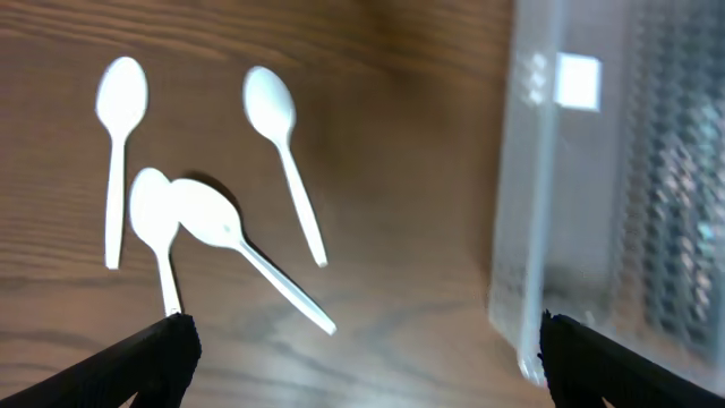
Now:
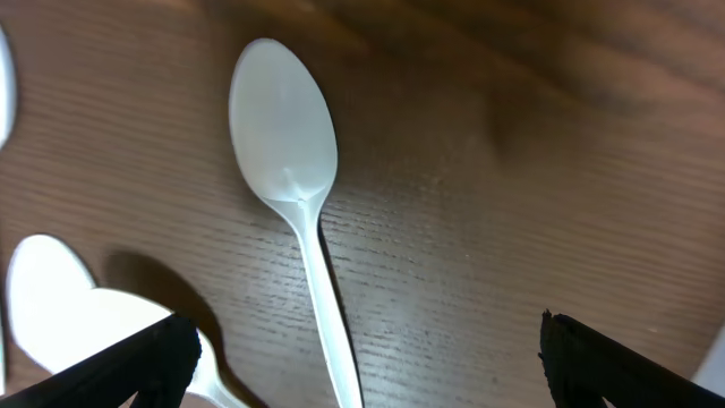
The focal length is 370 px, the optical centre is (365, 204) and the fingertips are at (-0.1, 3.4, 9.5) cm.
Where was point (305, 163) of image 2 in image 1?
[280, 115]
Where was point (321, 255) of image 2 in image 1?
[292, 159]
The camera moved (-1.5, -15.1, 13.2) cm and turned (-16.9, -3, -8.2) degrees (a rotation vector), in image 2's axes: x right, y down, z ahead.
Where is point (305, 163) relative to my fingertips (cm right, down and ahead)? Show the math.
Match in image 1: (280, 115)
Lens distortion: small
With the camera's turn undone = (280, 115) rotated by (16.9, 3, 8.2) degrees = (314, -23)
Shift in y = -23 − 163 = -186 px
Pixels from centre = -23 − 204 = -227 px
Depth = (focal length × move down − pixels from centre × move ahead) / shift = (370 × (-15.1) − (-227) × 13.2) / (-186) = (-5587 − (-2996.4)) / (-186) = -2590.6 / (-186) = 13.9 cm
Right of the camera = (x − centre x) × depth / focal length = (305 − 365) × 13.9 / 370 = -2.3 cm
Down from the camera = (y − centre y) × depth / focal length = (163 − 204) × 13.9 / 370 = -1.5 cm
From the fingertips = (right, down, depth) − fingertips = (-2.3, -1.5, 13.9) − (-0.1, 3.4, 9.5) = (-2.2, -4.9, 4.4) cm
Between the fingers? no
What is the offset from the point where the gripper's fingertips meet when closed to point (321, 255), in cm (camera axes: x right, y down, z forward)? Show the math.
Match in image 1: (292, 159)
Lens distortion: small
With the camera's turn undone = (292, 159) rotated by (16.9, 3, 8.2) degrees = (322, 32)
Shift in y = 32 − 255 = -223 px
Pixels from centre = 32 − 204 = -172 px
Depth = (focal length × move down − pixels from centre × move ahead) / shift = (370 × (-15.1) − (-172) × 13.2) / (-223) = (-5587 − (-2270.4)) / (-223) = -3316.6 / (-223) = 14.9 cm
Right of the camera = (x − centre x) × depth / focal length = (321 − 365) × 14.9 / 370 = -1.8 cm
Down from the camera = (y − centre y) × depth / focal length = (255 − 204) × 14.9 / 370 = 2.1 cm
From the fingertips = (right, down, depth) − fingertips = (-1.8, 2.1, 14.9) − (-0.1, 3.4, 9.5) = (-1.7, -1.3, 5.4) cm
Between the fingers? no
